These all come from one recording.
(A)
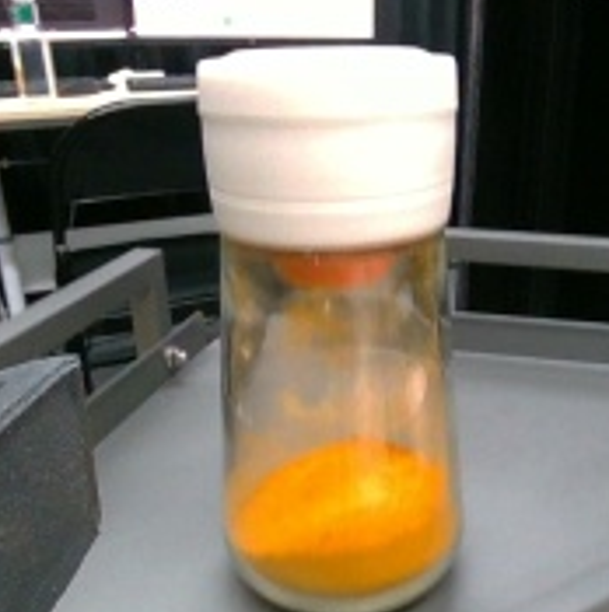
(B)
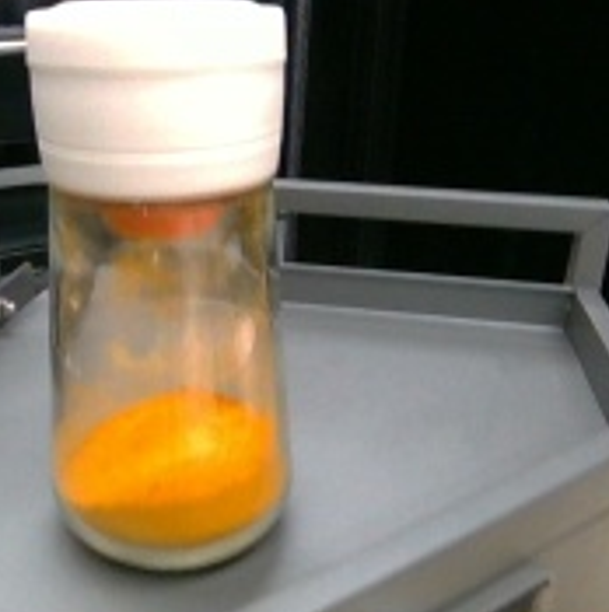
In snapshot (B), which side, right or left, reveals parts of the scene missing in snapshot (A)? right
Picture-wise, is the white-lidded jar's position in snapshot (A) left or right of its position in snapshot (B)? right
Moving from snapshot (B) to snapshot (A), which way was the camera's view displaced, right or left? left
